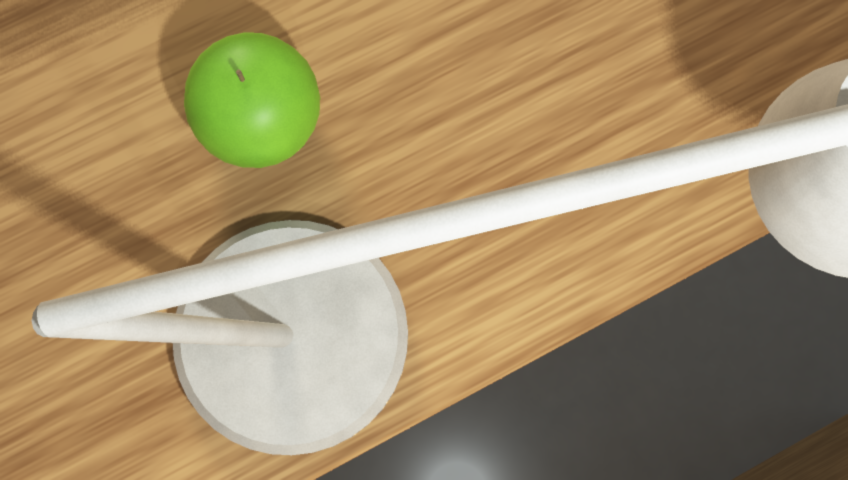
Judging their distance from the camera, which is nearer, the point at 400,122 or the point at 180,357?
the point at 180,357

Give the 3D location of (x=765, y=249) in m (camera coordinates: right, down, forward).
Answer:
(0.493, 0.014, 1.445)

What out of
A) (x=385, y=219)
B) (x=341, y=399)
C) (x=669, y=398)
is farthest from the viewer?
(x=669, y=398)

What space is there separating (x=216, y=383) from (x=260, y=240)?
0.076 meters

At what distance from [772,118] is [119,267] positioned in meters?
0.337

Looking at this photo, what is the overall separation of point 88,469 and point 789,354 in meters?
1.138

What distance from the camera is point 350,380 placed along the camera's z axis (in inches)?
19.86

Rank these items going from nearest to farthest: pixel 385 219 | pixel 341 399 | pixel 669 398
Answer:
pixel 385 219 → pixel 341 399 → pixel 669 398

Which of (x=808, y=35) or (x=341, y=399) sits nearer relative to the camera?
(x=341, y=399)

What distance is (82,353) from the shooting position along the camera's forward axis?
0.524 m

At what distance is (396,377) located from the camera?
508 mm

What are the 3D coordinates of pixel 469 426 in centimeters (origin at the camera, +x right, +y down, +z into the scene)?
(6.3, 26.0, 139.3)

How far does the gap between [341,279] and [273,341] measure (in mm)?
50

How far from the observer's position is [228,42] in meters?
0.498

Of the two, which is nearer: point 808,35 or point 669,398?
point 808,35

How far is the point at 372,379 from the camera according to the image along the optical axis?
50.5cm

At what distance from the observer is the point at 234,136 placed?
49.1 cm

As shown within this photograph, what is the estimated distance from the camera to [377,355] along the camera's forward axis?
0.507 meters

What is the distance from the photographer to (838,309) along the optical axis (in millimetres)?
1429

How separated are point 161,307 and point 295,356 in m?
0.186

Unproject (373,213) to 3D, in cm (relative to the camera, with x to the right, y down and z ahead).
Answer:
(-2.7, -1.4, 53.9)

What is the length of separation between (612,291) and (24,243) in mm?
315

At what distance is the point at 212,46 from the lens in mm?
502
